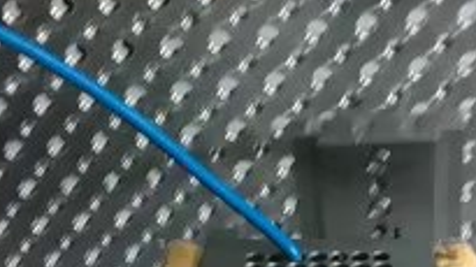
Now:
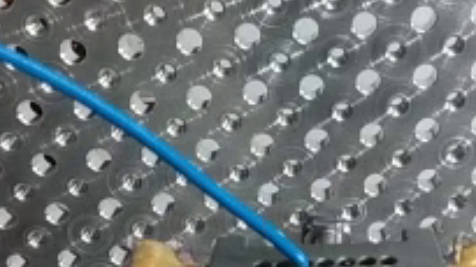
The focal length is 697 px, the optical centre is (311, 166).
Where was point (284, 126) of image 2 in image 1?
[335, 15]
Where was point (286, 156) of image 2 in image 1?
[337, 43]
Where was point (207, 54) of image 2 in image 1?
out of view
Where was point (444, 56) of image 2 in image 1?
out of view
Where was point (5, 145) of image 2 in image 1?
[87, 34]
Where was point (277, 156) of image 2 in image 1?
[328, 43]
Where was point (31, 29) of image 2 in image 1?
out of view
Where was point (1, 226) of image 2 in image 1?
[85, 108]
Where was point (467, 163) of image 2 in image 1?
out of view
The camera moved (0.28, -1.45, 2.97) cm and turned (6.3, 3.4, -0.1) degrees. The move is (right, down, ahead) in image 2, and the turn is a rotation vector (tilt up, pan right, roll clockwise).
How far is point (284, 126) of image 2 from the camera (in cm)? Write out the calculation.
Match in image 1: (335, 15)
Lens distortion: small
Without the rotation = (335, 15) rotated by (-6.3, -3.4, 0.1) degrees = (294, 94)
Parallax in y = 94 − 126 = -32 px
Pixels from centre = 94 − 166 = -72 px
Depth = (focal length × move down − pixels from centre × move ahead) ÷ parallax = (697 × (-1.45) − (-72) × 2.97) ÷ (-32) = (-1010.65 − (-213.84)) ÷ (-32) = -796.81 ÷ (-32) = 24.9 cm
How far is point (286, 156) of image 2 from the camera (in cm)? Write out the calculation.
Match in image 1: (337, 43)
Lens distortion: small
Without the rotation = (337, 43) rotated by (-6.3, -3.4, 0.1) degrees = (296, 121)
Parallax in y = 121 − 156 = -35 px
Pixels from centre = 121 − 166 = -45 px
Depth = (focal length × move down − pixels from centre × move ahead) ÷ parallax = (697 × (-1.45) − (-45) × 2.97) ÷ (-35) = (-1010.65 − (-133.65)) ÷ (-35) = -877 ÷ (-35) = 25.1 cm
